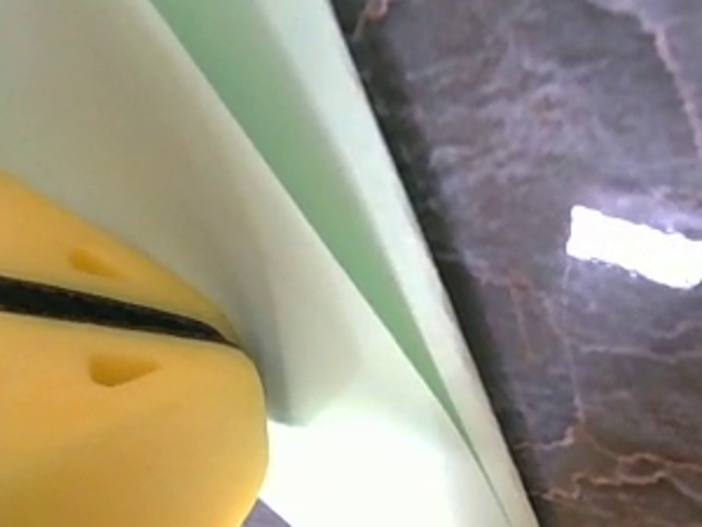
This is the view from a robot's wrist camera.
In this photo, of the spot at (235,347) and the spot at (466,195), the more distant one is the spot at (235,347).
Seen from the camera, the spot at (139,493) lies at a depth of 7cm.
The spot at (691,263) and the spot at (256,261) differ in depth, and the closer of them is the spot at (691,263).
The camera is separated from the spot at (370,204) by 7cm.
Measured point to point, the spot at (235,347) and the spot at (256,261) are 1cm apart.
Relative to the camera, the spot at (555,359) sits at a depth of 6cm.
